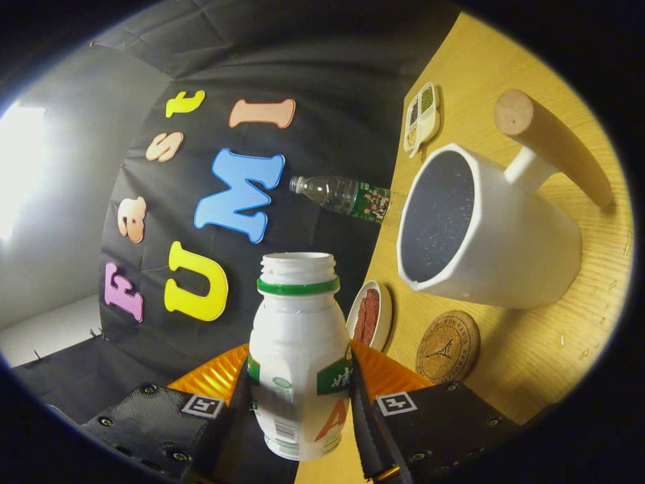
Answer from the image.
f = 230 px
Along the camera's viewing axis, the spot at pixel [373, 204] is 32 centimetres out.
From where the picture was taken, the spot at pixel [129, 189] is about 81 centimetres away.
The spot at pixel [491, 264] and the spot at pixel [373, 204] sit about 27 centimetres from each other.
